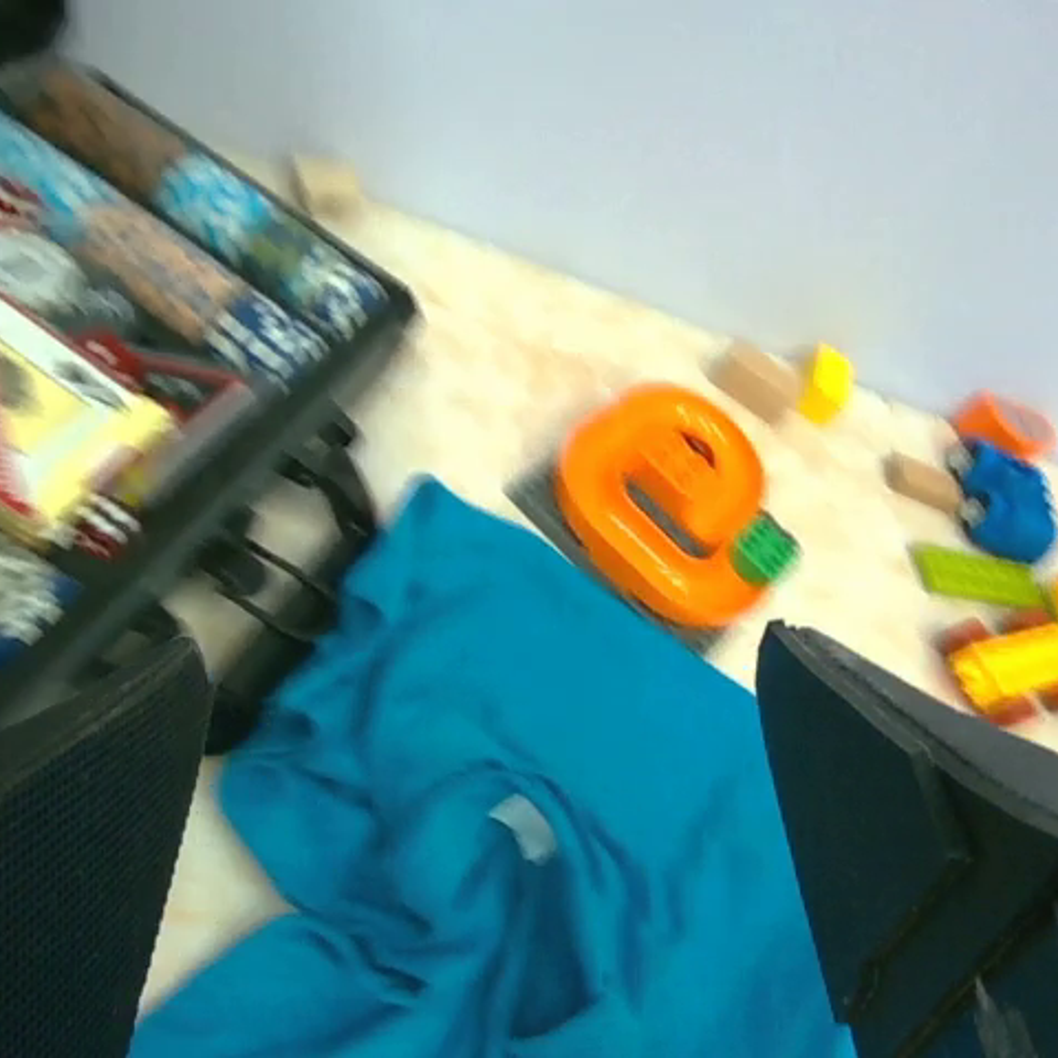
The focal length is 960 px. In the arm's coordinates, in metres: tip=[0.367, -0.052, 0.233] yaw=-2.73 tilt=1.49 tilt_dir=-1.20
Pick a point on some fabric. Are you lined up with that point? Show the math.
Fabric: pixel (501, 803)
Spot straight below the gripper: (214, 938)
Gap right in the image ≈ 0.097 m
Gap up in the image ≈ 0.055 m
Image right, in the arm's axes = (cos(yaw), sin(yaw)) = (cos(-2.73), sin(-2.73)) = (-0.916, -0.400)
Image up, in the arm's axes = (-sin(yaw), cos(yaw)) = (0.400, -0.916)
Move = gap right × image right + gap up × image up = 0.097 × (-0.916, -0.400) + 0.055 × (0.400, -0.916) = (-0.067, -0.089) m
Goal = tip + move = (0.367, -0.052) + (-0.067, -0.089) = (0.300, -0.141) m
Distance to move = √((-0.067)² + (-0.089)²) = 0.111 m
Lined up (within 0.02 m)? 0.111 ≥ 0.02, so no
